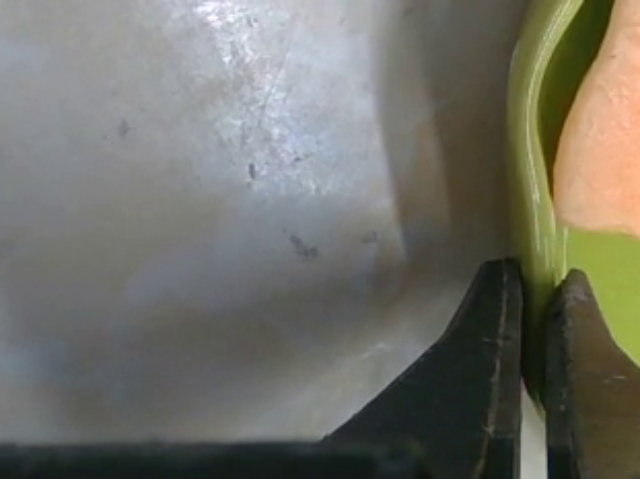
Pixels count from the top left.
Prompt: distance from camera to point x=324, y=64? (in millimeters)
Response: 129

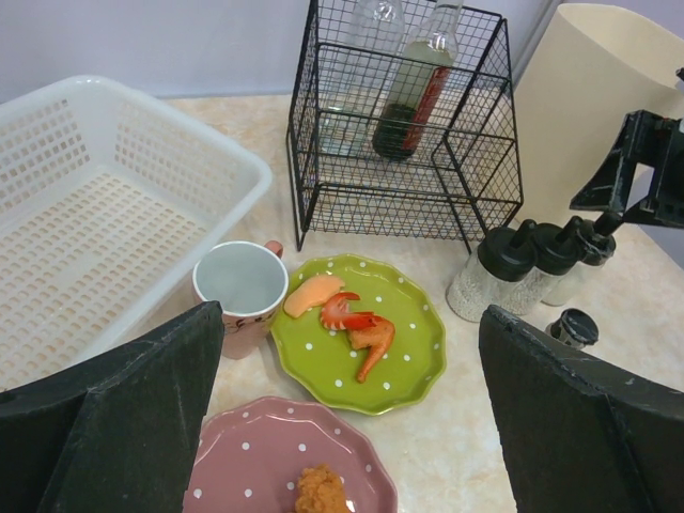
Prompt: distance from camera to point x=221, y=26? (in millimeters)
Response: 685

